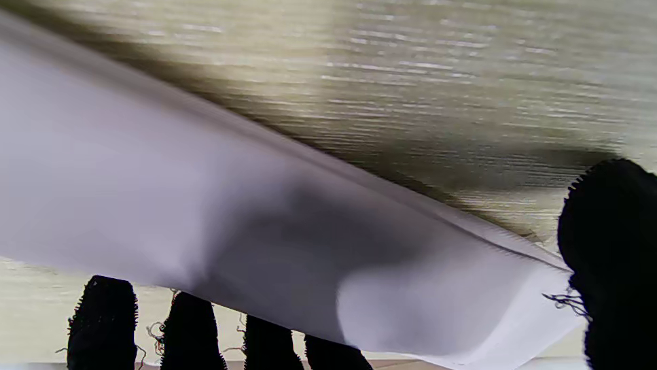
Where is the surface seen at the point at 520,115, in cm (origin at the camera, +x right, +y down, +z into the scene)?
(3.7, -1.3, 7.8)

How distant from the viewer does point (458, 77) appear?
0.222 ft

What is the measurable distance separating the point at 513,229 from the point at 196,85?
4.33 inches

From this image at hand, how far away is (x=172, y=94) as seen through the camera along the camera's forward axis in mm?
64

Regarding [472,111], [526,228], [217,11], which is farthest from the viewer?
[526,228]

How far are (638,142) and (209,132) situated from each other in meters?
0.092

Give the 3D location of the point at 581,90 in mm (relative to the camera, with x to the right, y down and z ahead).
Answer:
(45, -17, 73)

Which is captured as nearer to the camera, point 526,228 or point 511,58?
point 511,58

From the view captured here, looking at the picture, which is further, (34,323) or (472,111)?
(34,323)

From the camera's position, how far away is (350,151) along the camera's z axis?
0.078 m

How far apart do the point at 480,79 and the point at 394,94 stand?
15 millimetres

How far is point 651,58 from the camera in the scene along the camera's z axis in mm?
68

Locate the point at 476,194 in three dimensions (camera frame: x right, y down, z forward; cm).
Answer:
(3.9, 0.3, 10.5)

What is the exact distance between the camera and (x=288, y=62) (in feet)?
0.200

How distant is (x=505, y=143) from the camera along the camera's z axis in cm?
8.6

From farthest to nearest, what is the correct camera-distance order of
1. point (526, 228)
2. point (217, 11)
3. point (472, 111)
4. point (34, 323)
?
point (34, 323) → point (526, 228) → point (472, 111) → point (217, 11)

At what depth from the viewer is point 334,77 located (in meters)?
0.065

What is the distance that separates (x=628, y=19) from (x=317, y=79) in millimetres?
47

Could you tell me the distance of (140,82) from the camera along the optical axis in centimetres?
6.1

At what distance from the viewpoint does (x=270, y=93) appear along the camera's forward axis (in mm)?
67
